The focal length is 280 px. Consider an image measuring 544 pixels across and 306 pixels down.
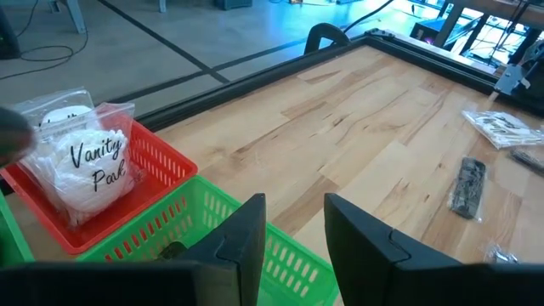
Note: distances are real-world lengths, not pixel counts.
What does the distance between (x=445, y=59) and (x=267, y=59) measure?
6.749ft

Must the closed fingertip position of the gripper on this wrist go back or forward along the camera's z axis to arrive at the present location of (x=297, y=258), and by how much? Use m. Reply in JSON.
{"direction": "forward", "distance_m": 0.101}

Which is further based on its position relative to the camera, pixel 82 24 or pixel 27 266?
pixel 82 24

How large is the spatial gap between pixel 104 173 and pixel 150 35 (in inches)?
112.68

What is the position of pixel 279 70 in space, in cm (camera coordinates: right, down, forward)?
(1.0, -15.8, 51.4)

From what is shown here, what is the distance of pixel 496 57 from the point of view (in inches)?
90.88

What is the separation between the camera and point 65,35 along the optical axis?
2427 millimetres

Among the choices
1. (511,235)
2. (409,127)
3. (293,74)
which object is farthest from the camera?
(293,74)

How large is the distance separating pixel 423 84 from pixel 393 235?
0.605 meters

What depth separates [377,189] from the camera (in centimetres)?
34.2

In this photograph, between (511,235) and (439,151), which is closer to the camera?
(511,235)

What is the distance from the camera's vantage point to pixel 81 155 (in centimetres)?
23.2

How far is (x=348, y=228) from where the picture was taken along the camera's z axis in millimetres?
80

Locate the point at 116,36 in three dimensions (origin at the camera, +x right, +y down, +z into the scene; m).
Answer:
(-1.457, -1.103, 2.531)

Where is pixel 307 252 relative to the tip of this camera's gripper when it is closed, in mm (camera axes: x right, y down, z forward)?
(15, 53, 96)

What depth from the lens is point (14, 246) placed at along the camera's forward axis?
191mm

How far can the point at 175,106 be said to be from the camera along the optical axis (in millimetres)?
389

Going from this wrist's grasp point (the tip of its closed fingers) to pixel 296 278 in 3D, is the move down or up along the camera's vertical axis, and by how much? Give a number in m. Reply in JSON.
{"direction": "down", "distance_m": 0.079}

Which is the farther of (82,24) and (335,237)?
(82,24)

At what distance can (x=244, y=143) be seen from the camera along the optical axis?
37.4 centimetres

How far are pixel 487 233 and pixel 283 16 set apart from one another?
3685mm

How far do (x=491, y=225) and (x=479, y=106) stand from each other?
317 mm

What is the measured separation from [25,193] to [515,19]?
6.446ft

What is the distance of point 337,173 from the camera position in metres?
0.353

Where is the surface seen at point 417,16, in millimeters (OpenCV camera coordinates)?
(1934, -1868, 3658)

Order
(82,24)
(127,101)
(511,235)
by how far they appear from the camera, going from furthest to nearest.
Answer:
(82,24) > (127,101) > (511,235)

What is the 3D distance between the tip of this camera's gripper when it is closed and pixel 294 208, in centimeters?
20.0
